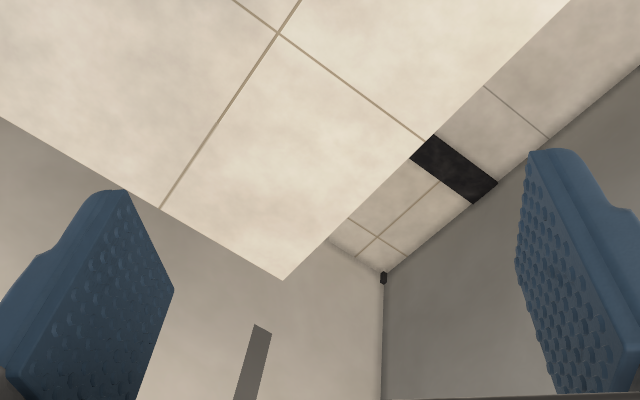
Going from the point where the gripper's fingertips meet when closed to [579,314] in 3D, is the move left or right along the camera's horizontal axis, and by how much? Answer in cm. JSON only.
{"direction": "right", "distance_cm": 4.4}

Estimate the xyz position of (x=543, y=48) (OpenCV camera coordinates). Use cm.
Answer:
(66.0, -44.8, 150.6)

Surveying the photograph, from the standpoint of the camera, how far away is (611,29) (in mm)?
1452

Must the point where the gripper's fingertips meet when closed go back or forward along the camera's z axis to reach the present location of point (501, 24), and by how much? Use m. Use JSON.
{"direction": "forward", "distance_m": 0.601}

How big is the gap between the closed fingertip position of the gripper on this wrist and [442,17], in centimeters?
68.6

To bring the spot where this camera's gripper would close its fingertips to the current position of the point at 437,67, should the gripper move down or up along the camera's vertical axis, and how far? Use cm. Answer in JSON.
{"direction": "up", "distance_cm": 21.1}

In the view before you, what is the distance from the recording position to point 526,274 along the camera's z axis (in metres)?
0.121

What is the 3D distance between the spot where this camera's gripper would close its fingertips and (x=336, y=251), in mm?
1918

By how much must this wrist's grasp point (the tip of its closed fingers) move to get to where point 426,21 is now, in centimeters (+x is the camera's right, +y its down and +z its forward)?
(15.3, -26.7, 61.1)

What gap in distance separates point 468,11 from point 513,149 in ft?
3.561

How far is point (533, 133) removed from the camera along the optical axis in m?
1.671

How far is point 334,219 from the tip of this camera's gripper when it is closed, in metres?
0.854

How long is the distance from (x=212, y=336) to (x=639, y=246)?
145.3cm

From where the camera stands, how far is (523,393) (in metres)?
1.207

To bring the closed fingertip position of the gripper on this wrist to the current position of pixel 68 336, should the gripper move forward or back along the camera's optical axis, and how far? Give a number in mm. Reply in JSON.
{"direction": "back", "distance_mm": 33}

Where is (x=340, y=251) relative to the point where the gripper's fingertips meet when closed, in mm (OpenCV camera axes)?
(81, 200, 1923)

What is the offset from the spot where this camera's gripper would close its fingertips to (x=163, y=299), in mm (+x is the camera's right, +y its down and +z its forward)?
(-45, 20, 8)

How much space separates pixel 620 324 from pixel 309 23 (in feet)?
2.453

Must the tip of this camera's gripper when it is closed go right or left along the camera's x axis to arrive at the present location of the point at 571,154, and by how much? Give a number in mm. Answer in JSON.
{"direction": "right", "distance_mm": 52}

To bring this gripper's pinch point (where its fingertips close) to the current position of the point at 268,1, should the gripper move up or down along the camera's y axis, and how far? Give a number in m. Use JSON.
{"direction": "up", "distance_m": 0.301}
